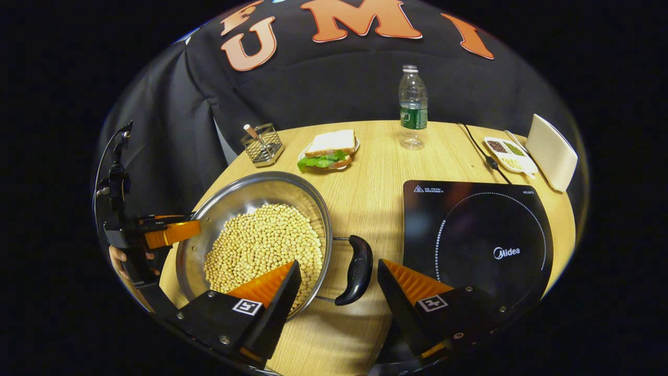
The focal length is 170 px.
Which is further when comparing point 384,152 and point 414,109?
point 384,152

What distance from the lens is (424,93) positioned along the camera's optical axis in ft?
0.772

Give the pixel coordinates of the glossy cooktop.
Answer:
[477, 235]

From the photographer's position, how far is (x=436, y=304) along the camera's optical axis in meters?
0.058

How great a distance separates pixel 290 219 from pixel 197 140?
91.6 cm

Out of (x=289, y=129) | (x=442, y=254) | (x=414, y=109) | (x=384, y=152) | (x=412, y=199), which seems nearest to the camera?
(x=442, y=254)

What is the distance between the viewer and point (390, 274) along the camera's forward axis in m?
0.112

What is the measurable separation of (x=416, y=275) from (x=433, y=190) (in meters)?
0.156

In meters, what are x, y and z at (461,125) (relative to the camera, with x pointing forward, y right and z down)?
(0.371, 0.411, -0.282)

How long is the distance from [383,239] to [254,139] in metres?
0.414

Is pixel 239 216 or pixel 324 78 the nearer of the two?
pixel 239 216

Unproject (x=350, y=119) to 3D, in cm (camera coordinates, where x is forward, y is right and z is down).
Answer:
(58.4, 7.4, -36.6)

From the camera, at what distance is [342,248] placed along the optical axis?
0.231 m

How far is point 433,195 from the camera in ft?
0.669

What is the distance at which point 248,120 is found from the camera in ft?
2.252

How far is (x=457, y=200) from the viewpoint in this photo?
185 millimetres

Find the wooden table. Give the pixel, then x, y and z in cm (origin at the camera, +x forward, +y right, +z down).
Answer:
(376,172), at (33.0, 9.0, -7.2)

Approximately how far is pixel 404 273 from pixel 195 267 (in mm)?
339

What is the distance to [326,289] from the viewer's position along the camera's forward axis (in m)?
0.195
